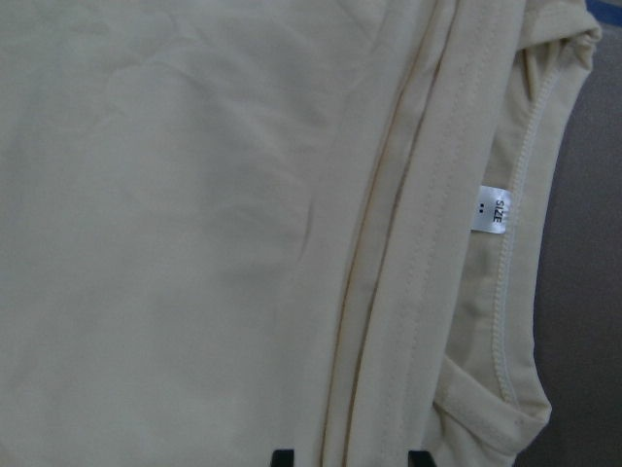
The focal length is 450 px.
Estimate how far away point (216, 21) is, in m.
0.219
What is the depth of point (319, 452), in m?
0.185
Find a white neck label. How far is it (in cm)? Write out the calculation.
Position in the image: (492, 208)
Edge pixels: (487, 232), (496, 187)
Span in the image = sqrt((496 - 487)^2 + (232 - 187)^2) = 46 px
Actual span: about 2.1 cm
Distance from the camera = focal length * actual span / span in the image = 450 * 2.1 / 46 = 20.5 cm
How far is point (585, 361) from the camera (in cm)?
18.7
